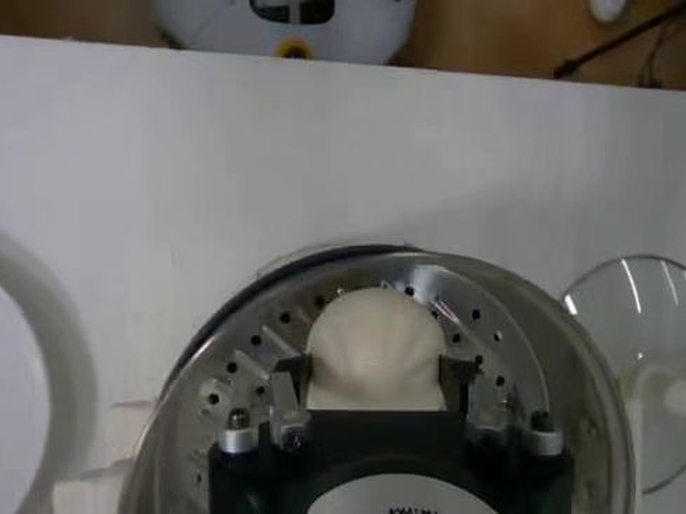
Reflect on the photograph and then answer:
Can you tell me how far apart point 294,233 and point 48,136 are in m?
0.23

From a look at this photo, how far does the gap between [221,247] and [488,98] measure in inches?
12.43

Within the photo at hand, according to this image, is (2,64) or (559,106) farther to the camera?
(559,106)

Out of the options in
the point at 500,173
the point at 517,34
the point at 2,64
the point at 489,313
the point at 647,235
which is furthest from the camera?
the point at 517,34

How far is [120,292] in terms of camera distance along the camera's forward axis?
41.4 centimetres

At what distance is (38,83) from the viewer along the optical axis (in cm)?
39.1

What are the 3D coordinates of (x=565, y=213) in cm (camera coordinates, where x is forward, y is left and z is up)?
(50.7, -25.0, 4.9)

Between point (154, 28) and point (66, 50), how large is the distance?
0.76m

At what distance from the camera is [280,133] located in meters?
0.44

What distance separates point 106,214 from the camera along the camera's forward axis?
1.339 ft

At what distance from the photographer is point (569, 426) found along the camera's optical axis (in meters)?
0.32

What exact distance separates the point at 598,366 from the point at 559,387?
0.230 feet

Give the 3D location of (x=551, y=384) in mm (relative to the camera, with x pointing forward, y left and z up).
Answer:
(335, -155, -95)

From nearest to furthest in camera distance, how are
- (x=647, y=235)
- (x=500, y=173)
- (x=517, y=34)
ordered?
(x=500, y=173) < (x=647, y=235) < (x=517, y=34)

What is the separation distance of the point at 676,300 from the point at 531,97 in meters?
0.31

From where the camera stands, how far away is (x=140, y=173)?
0.41 meters

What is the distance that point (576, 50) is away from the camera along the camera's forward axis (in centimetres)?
128.3

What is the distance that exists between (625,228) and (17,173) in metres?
0.62

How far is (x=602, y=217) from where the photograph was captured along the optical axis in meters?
0.52

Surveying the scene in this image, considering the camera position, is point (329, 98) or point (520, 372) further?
point (329, 98)

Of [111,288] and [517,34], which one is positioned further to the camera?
[517,34]

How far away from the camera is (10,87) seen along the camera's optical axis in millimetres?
387

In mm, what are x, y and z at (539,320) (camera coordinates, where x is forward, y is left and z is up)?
(296, -129, -42)
